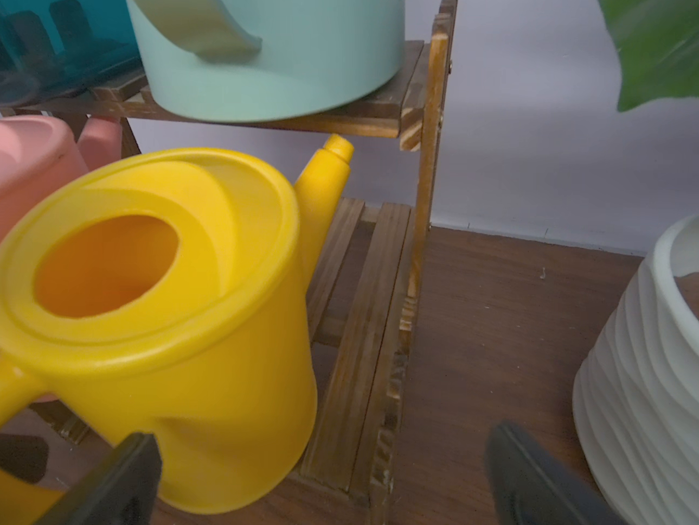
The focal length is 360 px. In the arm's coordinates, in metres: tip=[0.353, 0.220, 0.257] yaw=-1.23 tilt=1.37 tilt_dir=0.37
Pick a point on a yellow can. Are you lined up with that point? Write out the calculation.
Yellow can: pixel (167, 306)
Spot straight below the gripper: below the image
Offset right in the image: about -0.036 m
Offset up in the image: about 0.025 m
Image right, in the arm's axes = (cos(yaw), sin(yaw)) = (cos(-1.23), sin(-1.23)) = (0.334, -0.942)
Image up, in the arm's axes = (-sin(yaw), cos(yaw)) = (0.942, 0.334)
Move = offset right * image right + offset up * image up = -0.036 * (0.334, -0.942) + 0.025 * (0.942, 0.334) = (0.012, 0.042) m
Goal = tip + move = (0.353, 0.220) + (0.012, 0.042) = (0.365, 0.262) m
Distance to move = sqrt(0.012^2 + 0.042^2) = 0.044 m
Lined up (within 0.02 m)? 0.044 >= 0.02, so no
